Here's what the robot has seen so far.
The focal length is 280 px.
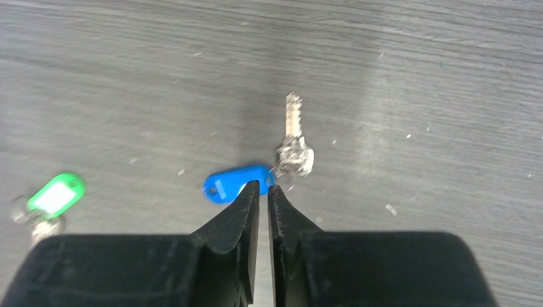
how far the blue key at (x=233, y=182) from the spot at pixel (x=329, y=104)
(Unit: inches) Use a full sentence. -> The distance from the blue key at (x=233, y=182) to the spot at pixel (x=329, y=104) is 3.1in.
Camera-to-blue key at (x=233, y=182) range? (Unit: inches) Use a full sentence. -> The blue key at (x=233, y=182) sits 7.2in from the camera.
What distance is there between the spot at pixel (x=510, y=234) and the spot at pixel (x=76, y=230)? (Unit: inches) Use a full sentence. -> A straight line from the spot at pixel (x=510, y=234) to the spot at pixel (x=76, y=230) would be 12.2in long.
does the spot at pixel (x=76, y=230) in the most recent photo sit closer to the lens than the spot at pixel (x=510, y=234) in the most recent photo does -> No.
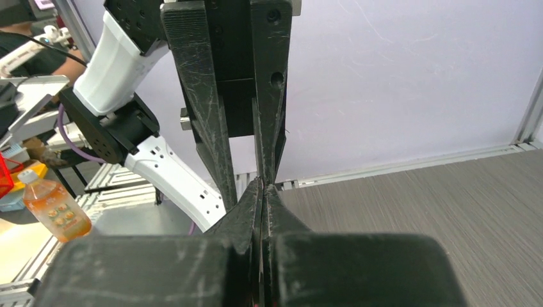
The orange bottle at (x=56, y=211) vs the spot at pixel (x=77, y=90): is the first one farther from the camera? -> Yes.
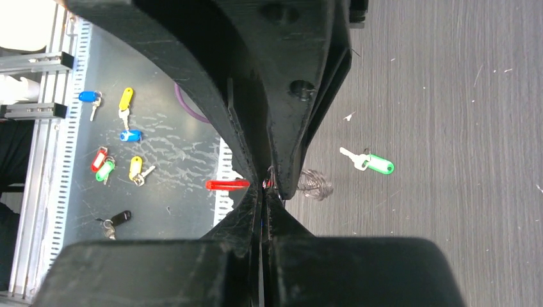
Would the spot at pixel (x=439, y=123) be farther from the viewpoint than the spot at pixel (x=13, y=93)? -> No.
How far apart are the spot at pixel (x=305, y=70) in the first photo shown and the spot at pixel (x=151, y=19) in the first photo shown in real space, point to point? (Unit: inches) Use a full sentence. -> The spot at pixel (x=305, y=70) in the first photo shown and the spot at pixel (x=151, y=19) in the first photo shown sit about 3.8in from each other.
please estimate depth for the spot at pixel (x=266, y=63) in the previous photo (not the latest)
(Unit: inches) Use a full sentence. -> The spot at pixel (x=266, y=63) in the previous photo (not the latest) sits 5.9in from the camera.
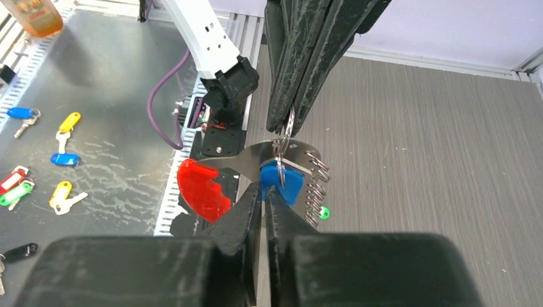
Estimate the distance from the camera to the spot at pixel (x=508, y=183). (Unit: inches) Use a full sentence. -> The estimated depth of the spot at pixel (x=508, y=183) from the camera is 22.3in.
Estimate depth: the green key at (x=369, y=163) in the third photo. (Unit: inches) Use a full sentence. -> The distance from the camera to the green key at (x=369, y=163) in the third photo is 17.7in.
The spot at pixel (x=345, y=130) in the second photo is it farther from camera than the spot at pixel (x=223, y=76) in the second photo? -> Yes.
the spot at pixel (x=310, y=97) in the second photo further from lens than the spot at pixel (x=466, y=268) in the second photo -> Yes.
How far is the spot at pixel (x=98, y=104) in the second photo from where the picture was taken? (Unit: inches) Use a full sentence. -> Seen from the camera, the spot at pixel (x=98, y=104) in the second photo lies at a depth of 14.7in.
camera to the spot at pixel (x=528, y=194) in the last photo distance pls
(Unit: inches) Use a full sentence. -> The estimated depth of the spot at pixel (x=528, y=194) in the last photo from the camera is 22.0in.
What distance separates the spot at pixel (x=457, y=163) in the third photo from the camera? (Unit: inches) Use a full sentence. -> In camera coordinates, the spot at pixel (x=457, y=163) in the third photo has a depth of 16.6in.
